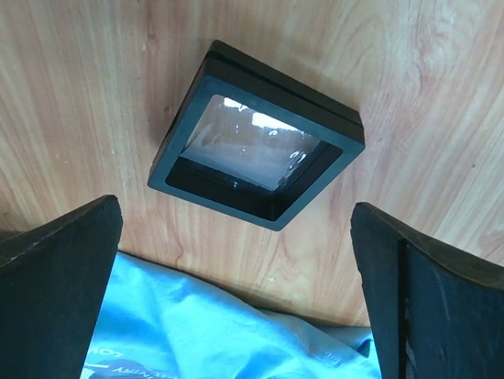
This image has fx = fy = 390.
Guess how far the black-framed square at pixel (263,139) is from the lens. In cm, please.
Around 16.8 cm.
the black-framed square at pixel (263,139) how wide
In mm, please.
Approximately 69 mm.
